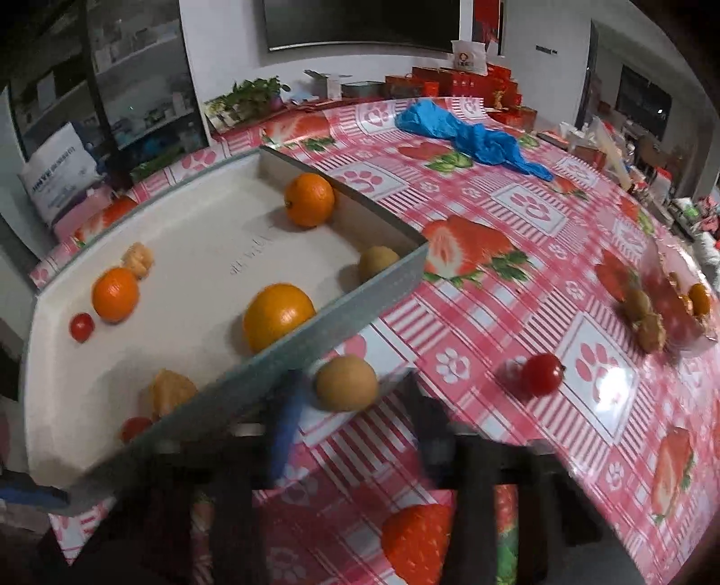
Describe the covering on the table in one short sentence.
The table has a pink and white checked cloth printed with strawberries and paw prints.
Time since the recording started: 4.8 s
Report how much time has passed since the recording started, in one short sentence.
4.8 s have passed since the recording started.
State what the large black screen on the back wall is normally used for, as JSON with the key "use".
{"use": "watching television or video"}
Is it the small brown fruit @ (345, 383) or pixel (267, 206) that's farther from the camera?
pixel (267, 206)
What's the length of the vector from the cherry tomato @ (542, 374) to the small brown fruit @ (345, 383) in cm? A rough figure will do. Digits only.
9
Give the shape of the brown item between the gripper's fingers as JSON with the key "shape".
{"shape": "round"}
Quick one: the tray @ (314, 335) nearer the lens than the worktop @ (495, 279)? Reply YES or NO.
YES
